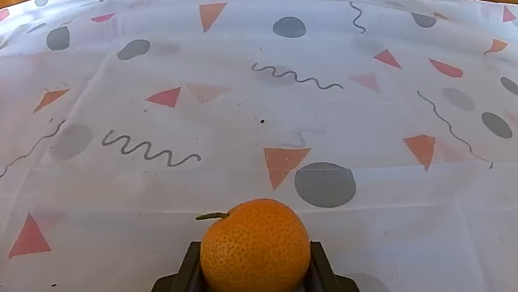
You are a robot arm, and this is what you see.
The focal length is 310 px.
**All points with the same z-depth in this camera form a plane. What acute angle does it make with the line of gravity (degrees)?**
43

